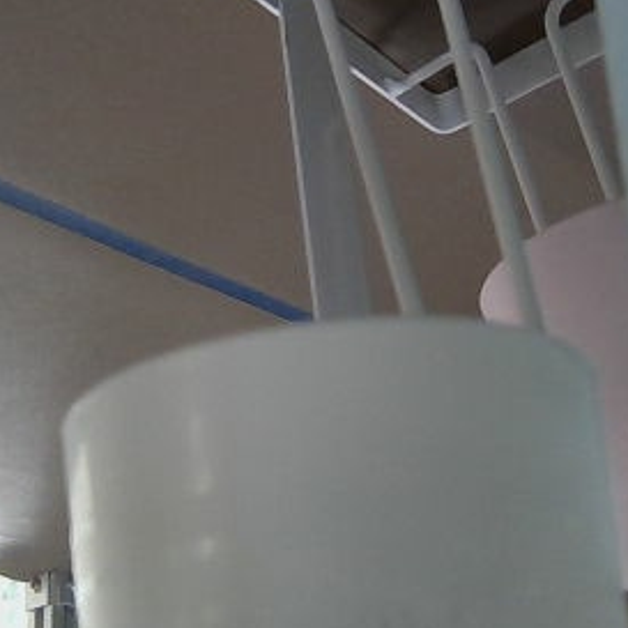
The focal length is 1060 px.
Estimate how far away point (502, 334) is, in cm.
10.9
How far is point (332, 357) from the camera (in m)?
0.103
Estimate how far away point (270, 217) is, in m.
0.370
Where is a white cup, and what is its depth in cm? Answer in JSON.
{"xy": [353, 613], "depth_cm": 9.6}
